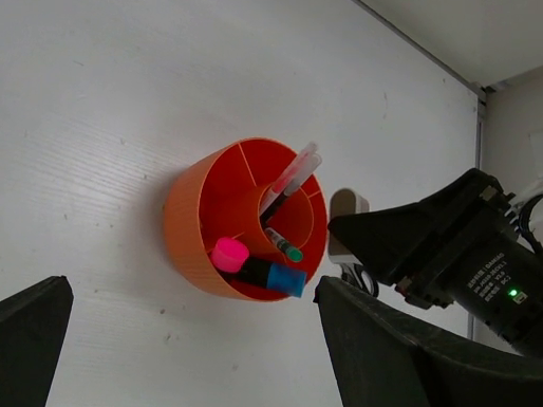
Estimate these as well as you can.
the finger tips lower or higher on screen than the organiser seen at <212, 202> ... lower
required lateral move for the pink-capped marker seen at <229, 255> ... right
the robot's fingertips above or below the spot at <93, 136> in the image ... below
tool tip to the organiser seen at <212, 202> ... 248 mm
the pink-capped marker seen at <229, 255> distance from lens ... 305 mm
